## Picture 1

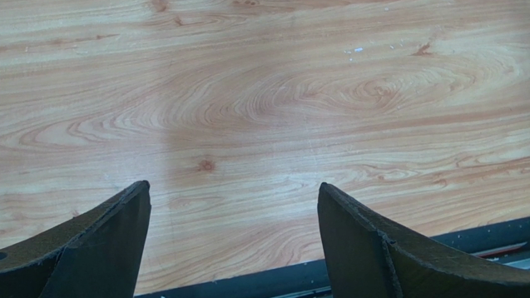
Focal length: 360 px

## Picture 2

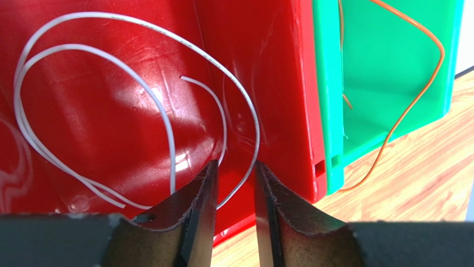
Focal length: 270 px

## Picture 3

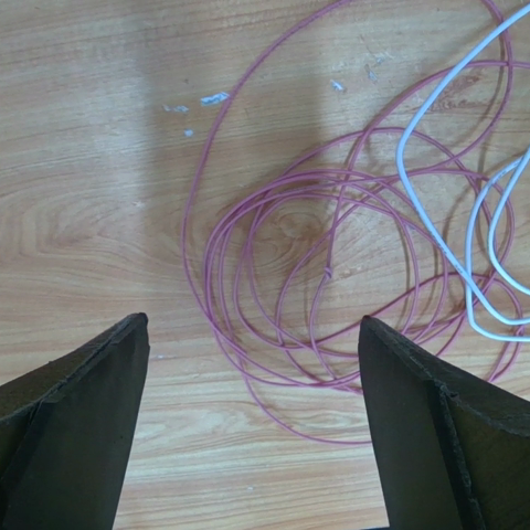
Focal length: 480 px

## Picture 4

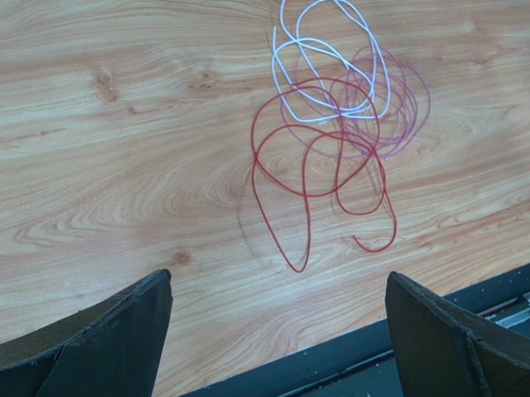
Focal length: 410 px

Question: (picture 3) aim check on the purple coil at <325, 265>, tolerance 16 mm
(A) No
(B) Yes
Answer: (A) No

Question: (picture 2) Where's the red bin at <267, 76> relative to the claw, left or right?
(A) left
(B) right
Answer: (B) right

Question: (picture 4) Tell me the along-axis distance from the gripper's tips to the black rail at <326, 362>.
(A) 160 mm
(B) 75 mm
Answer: (B) 75 mm

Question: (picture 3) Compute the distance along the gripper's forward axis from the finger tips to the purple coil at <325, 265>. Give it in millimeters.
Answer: 31 mm.

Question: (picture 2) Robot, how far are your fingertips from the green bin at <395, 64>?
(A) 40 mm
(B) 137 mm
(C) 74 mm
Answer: (B) 137 mm

